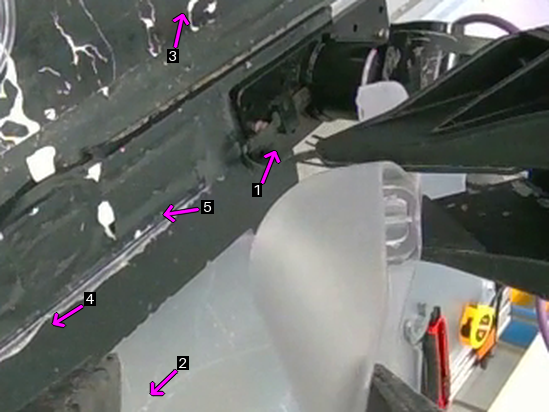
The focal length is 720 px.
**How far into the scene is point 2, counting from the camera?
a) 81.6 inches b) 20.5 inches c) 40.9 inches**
b) 20.5 inches

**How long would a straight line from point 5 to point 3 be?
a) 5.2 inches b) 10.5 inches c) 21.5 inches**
a) 5.2 inches

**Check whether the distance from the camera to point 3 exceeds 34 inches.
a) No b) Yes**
a) No

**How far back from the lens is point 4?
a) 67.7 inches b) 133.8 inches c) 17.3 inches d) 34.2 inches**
c) 17.3 inches

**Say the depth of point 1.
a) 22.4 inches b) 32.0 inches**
a) 22.4 inches

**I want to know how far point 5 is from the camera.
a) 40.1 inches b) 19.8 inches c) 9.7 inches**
b) 19.8 inches

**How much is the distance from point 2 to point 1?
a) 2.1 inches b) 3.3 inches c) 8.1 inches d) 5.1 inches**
c) 8.1 inches

